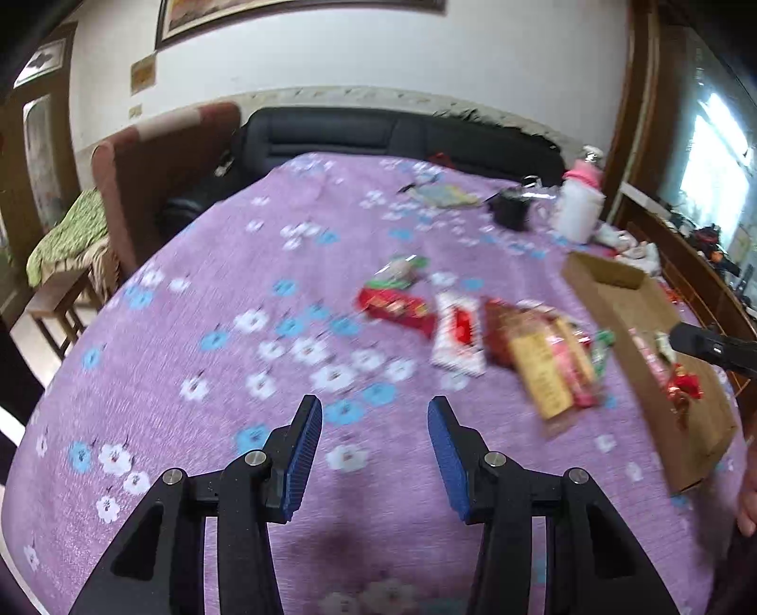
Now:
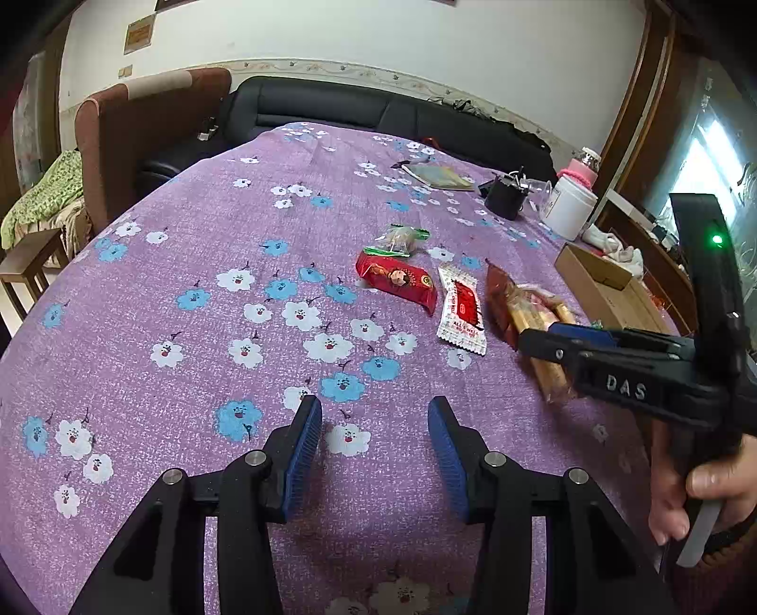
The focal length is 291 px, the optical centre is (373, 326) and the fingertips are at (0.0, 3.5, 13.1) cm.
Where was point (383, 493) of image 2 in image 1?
[379, 503]
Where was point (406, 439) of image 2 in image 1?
[401, 455]
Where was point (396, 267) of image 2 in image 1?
[395, 299]
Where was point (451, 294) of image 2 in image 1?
[449, 319]
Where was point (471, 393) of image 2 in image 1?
[466, 412]
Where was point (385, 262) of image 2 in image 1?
[384, 295]
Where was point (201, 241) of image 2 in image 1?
[219, 287]
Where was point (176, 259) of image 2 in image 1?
[198, 305]
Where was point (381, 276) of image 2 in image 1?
[381, 309]
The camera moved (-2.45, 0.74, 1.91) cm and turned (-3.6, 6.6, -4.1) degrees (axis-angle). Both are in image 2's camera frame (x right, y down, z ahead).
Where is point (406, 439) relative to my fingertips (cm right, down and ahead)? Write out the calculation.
Match in image 1: (401, 455)
Lens distortion: small
Without the rotation = (401, 455) rotated by (3.6, -6.6, 4.1) degrees = (359, 434)
Disparity in x = 359 - 406 = -47 px
Pixels from centre = 359 - 373 = -14 px
Depth = (focal length × move right - pixels from centre × move ahead) / disparity = (291 × (-2.45) - (-14) × 1.91) / (-47) = (-712.95 - (-26.74)) / (-47) = -686.21 / (-47) = 14.6 cm
Right of the camera ≈ 1.7 cm
Down from the camera ≈ 6.0 cm
From the fingertips = (right, down, depth) - fingertips = (1.7, 6.0, 14.6) - (0.0, 3.5, 13.1) = (1.7, 2.5, 1.5) cm
Between the fingers? no
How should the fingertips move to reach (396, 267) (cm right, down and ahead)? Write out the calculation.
Match in image 1: (395, 299)
Lens distortion: small
Without the rotation = (395, 299) rotated by (3.6, -6.6, 4.1) degrees = (364, 281)
Disparity in x = 364 - 396 = -32 px
Pixels from centre = 364 - 373 = -9 px
Depth = (focal length × move right - pixels from centre × move ahead) / disparity = (291 × (-2.45) - (-9) × 1.91) / (-32) = (-712.95 - (-17.19)) / (-32) = -695.76 / (-32) = 21.7 cm
Right of the camera = (x - centre x) × depth / focal length = (396 - 373) × 21.7 / 291 = 1.7 cm
Down from the camera = (y - centre y) × depth / focal length = (267 - 326) × 21.7 / 291 = -4.4 cm
From the fingertips = (right, down, depth) - fingertips = (1.7, -4.4, 21.7) - (0.0, 3.5, 13.1) = (1.7, -7.9, 8.6) cm
Between the fingers? no
